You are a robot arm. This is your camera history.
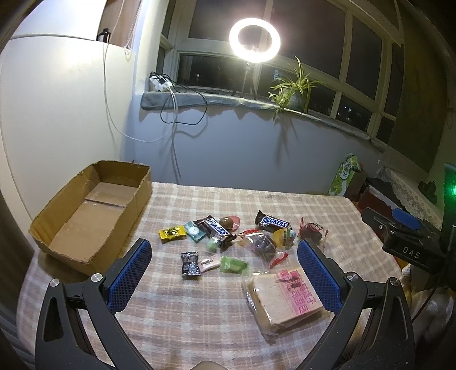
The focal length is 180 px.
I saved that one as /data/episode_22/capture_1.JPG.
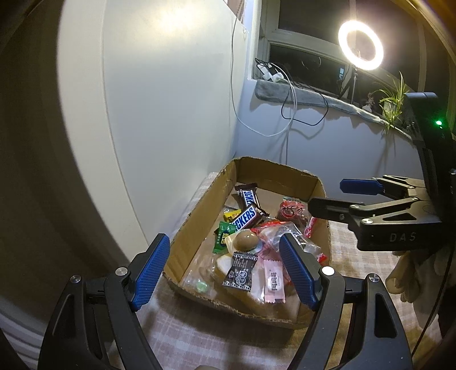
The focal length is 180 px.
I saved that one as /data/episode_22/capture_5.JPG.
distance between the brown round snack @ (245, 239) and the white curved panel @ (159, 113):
17cm
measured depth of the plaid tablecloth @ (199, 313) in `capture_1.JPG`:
18cm
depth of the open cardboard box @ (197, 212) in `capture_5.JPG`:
22cm
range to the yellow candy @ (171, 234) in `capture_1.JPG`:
29cm
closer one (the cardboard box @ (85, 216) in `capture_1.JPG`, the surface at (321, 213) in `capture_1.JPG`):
The cardboard box @ (85, 216) in `capture_1.JPG`
